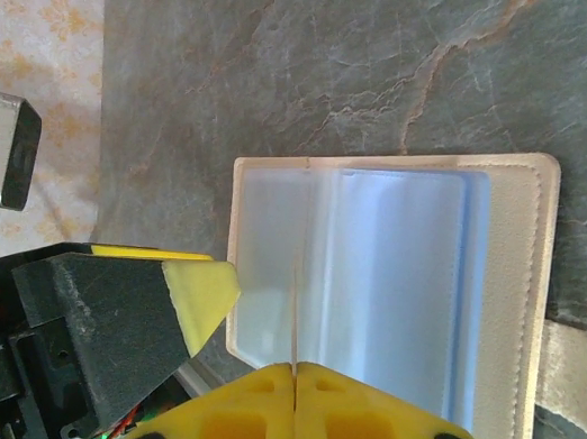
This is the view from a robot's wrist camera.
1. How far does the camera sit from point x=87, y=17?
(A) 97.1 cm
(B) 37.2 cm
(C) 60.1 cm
C
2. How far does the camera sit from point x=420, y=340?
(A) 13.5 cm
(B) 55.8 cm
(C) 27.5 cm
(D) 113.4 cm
A
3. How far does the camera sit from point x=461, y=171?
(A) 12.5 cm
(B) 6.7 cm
A
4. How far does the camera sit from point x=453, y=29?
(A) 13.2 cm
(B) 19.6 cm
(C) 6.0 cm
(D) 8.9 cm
A
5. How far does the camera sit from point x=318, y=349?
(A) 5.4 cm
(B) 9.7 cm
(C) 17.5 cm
C
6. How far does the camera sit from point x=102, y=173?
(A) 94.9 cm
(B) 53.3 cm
B
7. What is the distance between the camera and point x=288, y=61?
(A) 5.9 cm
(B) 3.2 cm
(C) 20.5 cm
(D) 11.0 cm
C
